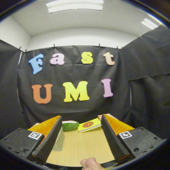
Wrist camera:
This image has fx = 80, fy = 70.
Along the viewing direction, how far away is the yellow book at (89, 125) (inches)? Depth: 29.1 inches.
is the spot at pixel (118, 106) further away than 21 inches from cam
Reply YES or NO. YES.
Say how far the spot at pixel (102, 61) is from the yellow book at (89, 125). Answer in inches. I get 42.8 inches.
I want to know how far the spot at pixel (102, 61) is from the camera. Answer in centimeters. About 118.1 centimeters.
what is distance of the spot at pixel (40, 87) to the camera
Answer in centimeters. The camera is 97.6 centimeters from the spot at pixel (40, 87).
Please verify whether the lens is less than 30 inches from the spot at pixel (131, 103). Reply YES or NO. NO.
